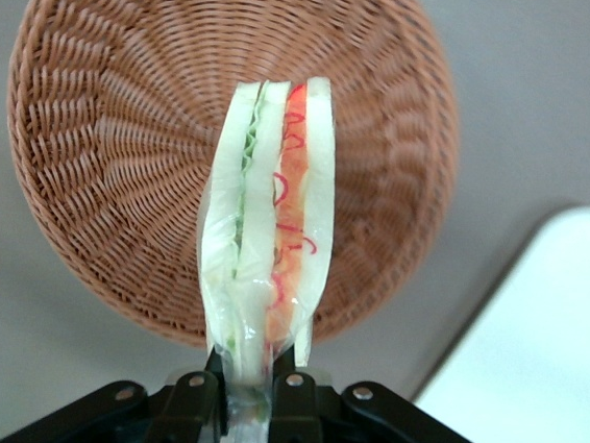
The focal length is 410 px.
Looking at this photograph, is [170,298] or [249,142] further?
[170,298]

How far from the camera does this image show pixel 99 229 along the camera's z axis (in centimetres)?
31.0

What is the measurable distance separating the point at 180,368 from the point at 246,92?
0.294 meters

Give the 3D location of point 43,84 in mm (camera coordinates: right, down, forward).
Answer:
(-167, -91, 263)

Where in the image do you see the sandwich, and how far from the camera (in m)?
(269,228), 0.148 m

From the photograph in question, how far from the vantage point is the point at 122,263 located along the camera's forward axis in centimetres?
31.5

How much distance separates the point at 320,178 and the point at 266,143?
2.8cm

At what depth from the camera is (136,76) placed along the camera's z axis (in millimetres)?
285

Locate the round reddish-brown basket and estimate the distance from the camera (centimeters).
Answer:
[107,151], 30.8 centimeters

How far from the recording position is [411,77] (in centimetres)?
24.0

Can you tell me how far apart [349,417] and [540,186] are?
26.2cm

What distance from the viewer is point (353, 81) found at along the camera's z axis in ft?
0.895

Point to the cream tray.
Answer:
(535, 350)

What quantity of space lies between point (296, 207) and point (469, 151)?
0.634 feet

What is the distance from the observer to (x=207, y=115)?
0.952 ft

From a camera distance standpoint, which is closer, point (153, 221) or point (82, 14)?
point (82, 14)

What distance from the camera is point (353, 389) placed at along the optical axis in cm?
11.2

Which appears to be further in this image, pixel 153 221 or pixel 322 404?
pixel 153 221

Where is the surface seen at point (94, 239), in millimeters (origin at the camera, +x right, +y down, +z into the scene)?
(-154, 14, 307)

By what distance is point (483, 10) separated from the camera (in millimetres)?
263
